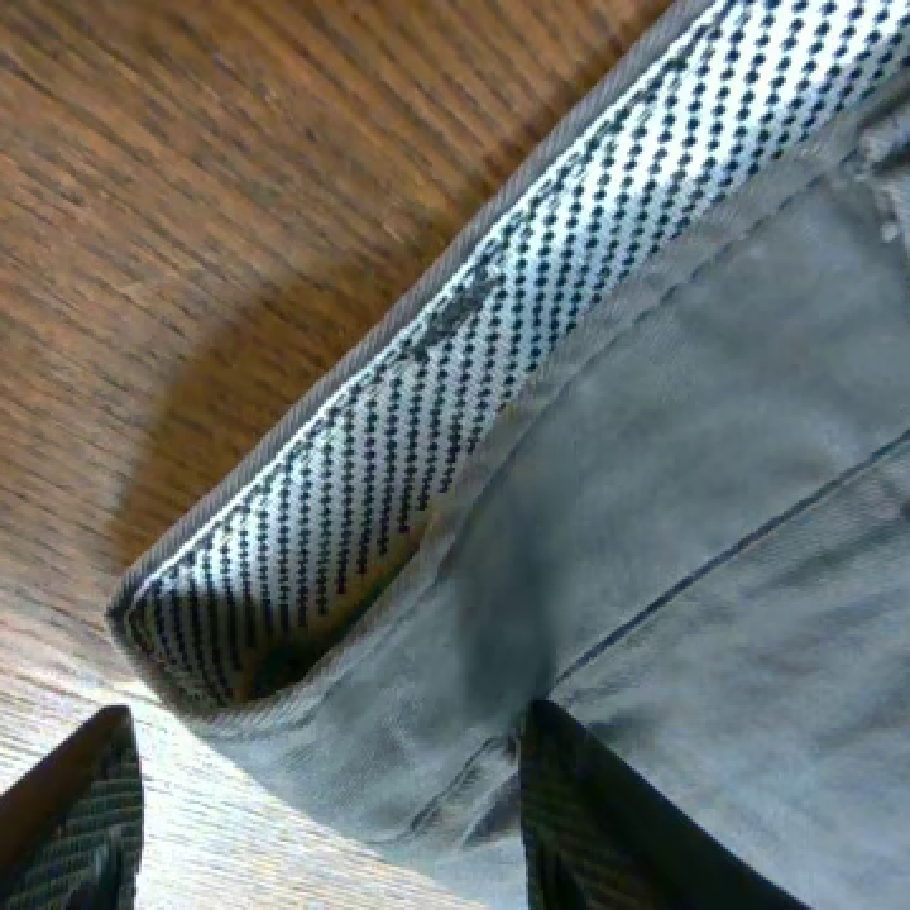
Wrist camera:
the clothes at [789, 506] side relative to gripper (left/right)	right
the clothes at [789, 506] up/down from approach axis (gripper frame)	2.2 cm up
